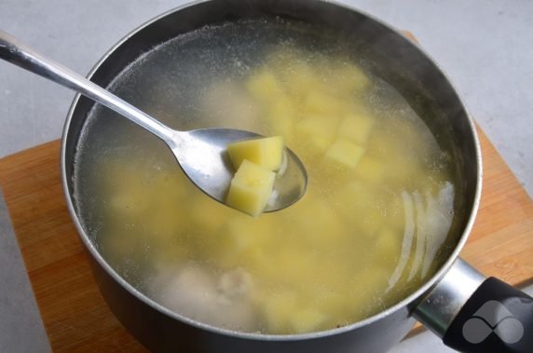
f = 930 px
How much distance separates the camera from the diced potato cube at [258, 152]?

36.8 cm

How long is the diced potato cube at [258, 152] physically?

2.2 cm

